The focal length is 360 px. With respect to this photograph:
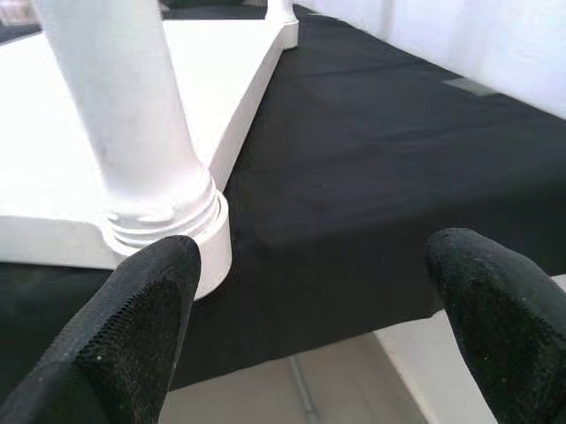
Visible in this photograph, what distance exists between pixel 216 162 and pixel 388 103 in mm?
241

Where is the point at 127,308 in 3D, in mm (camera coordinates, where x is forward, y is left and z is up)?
(65, 29, -18)

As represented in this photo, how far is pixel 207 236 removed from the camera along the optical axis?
0.578ft

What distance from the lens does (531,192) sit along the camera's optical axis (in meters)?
0.276

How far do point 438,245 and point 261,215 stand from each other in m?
0.157

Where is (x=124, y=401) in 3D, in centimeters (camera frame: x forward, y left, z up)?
(6.1, 2.8, -3.3)

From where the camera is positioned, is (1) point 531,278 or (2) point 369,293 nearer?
(1) point 531,278

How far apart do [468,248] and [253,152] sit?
24.4 centimetres

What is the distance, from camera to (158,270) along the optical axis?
0.075 meters

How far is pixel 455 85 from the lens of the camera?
44.4 centimetres

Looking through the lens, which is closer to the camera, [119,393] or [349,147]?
[119,393]

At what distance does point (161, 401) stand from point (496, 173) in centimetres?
29.0

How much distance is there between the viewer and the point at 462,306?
0.080 m

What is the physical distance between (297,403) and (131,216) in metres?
0.778

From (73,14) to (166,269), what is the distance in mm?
100

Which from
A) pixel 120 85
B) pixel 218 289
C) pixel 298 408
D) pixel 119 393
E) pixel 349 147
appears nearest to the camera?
pixel 119 393

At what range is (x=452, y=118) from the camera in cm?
36.4

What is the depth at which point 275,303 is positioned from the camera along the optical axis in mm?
245

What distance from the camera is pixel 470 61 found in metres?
0.442

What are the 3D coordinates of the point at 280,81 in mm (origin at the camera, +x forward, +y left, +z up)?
(465, 6, 166)

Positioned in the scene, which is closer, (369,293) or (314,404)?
(369,293)

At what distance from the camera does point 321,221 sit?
24.5cm

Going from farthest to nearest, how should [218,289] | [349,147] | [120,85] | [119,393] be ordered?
1. [349,147]
2. [218,289]
3. [120,85]
4. [119,393]
